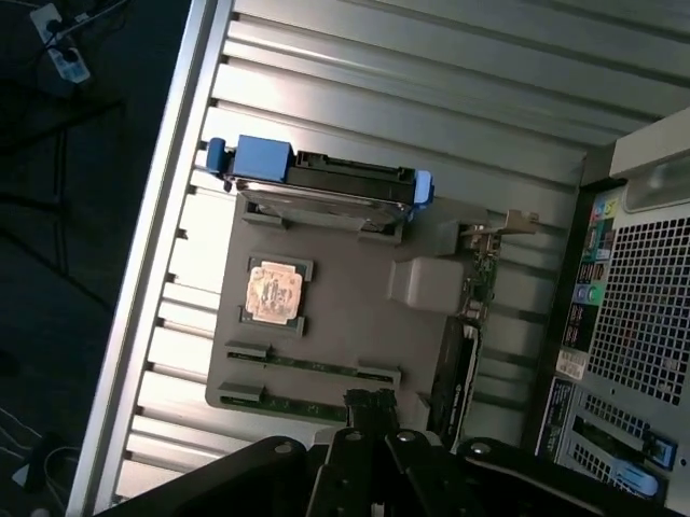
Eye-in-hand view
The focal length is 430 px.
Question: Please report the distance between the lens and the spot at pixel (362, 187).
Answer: 8.6in

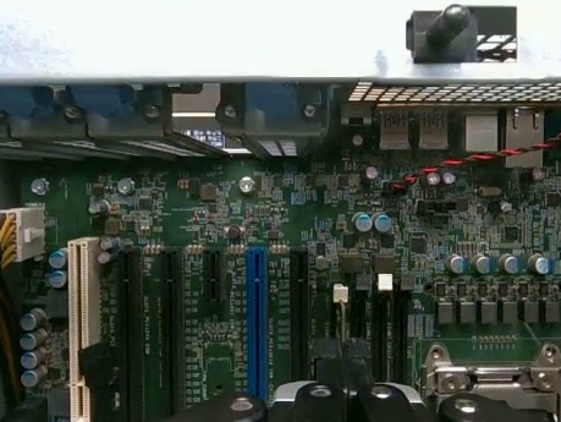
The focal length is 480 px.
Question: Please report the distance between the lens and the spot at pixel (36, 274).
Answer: 9.5in

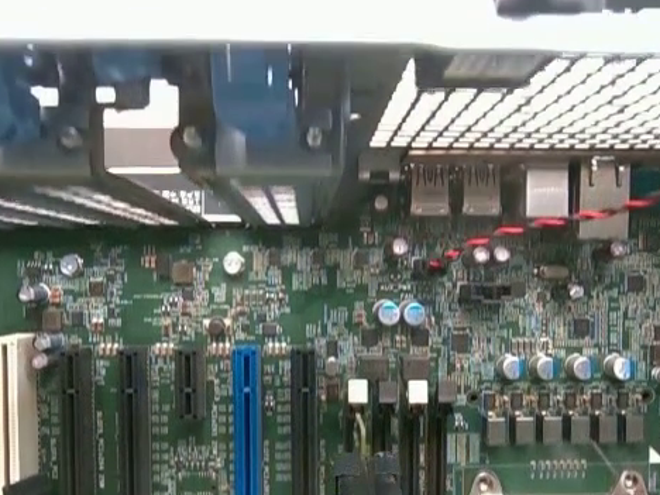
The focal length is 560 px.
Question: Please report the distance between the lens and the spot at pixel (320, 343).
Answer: 8.0in

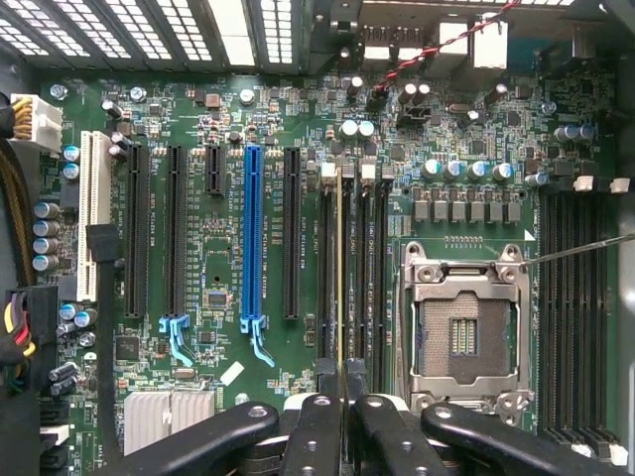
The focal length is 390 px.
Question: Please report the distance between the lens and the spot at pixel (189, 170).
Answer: 8.3in

